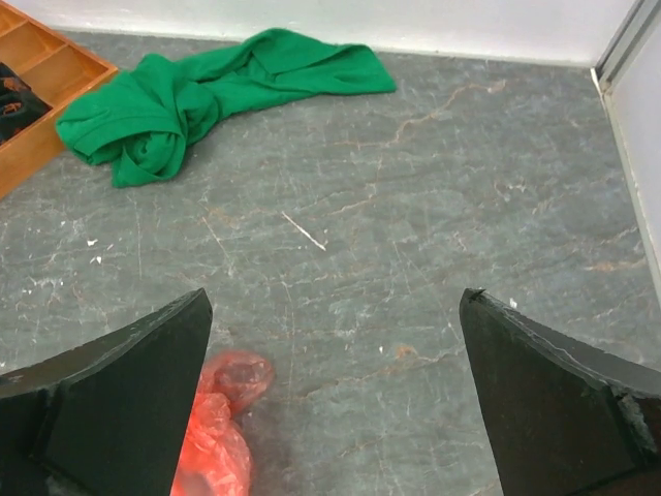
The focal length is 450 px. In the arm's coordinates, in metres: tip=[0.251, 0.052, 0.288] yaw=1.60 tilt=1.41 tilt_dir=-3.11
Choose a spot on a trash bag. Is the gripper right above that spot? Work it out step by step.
Trash bag: at (214, 467)
Spot straight below the gripper: (338, 427)
Gap right in the picture ~ -0.085 m
Gap up in the picture ~ -0.037 m
Picture right, in the arm's axes = (cos(yaw), sin(yaw)) = (cos(1.60), sin(1.60)) = (-0.029, 1.000)
Picture up, in the arm's axes = (-sin(yaw), cos(yaw)) = (-1.000, -0.029)
Move = gap right * picture right + gap up * picture up = -0.085 * (-0.029, 1.000) + (-0.037) * (-1.000, -0.029) = (0.039, -0.084) m
New position = tip + move = (0.251, 0.052) + (0.039, -0.084) = (0.290, -0.032) m
Distance to move = sqrt(0.039**2 + (-0.084)**2) = 0.093 m
Lined up (within 0.02 m)? 0.093 >= 0.02, so no
